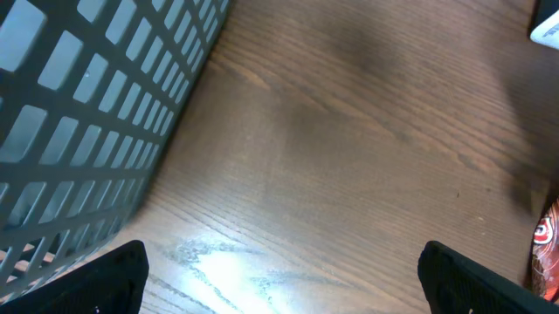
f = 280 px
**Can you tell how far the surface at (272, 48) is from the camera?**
34.9 cm

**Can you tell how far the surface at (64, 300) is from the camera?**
6.2 cm

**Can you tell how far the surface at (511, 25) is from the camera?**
35.8 cm

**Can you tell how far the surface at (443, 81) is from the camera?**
34.9 cm

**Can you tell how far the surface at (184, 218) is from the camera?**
32.6 cm

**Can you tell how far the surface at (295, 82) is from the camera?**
34.5 cm

